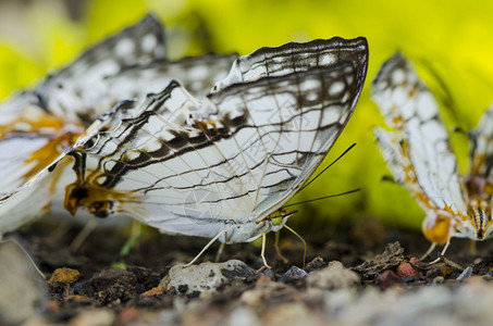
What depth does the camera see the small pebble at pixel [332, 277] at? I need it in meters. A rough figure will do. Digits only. 0.12
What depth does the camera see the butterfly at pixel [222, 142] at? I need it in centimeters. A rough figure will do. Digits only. 13
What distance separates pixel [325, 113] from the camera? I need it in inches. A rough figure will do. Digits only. 5
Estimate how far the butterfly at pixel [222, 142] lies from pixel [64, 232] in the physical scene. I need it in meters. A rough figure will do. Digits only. 0.06
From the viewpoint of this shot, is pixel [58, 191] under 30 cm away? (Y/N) Y.
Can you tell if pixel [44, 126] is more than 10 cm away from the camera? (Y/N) Y.
